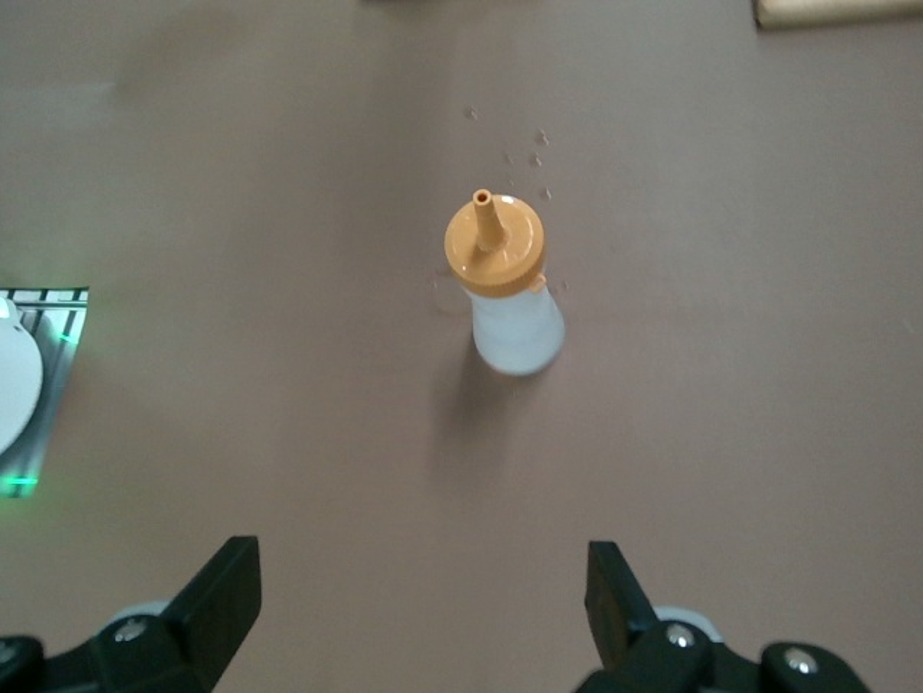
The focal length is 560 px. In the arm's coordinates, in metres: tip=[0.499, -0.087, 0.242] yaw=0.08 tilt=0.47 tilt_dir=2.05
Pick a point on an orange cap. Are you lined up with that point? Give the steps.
Orange cap: at (495, 237)
Going straight down, the gripper lands at: (516, 537)
Error right in the picture ≈ 0.013 m, after correcting for the viewing angle (in raw pixels, the point is left of the landing spot)
Error up in the picture ≈ 0.146 m
Picture right, in the arm's axes = (cos(yaw), sin(yaw)) = (cos(0.08), sin(0.08)) = (0.997, 0.080)
Picture up, in the arm's axes = (-sin(yaw), cos(yaw)) = (-0.080, 0.997)
Move = error right × picture right + error up × picture up = 0.013 × (0.997, 0.080) + 0.146 × (-0.080, 0.997) = (0.001, 0.147) m
Target = tip + move = (0.499, -0.087) + (0.001, 0.147) = (0.500, 0.060) m
Length of the move = √(0.001² + 0.147²) = 0.147 m
Lined up (within 0.02 m)? 0.147 ≥ 0.02, so no
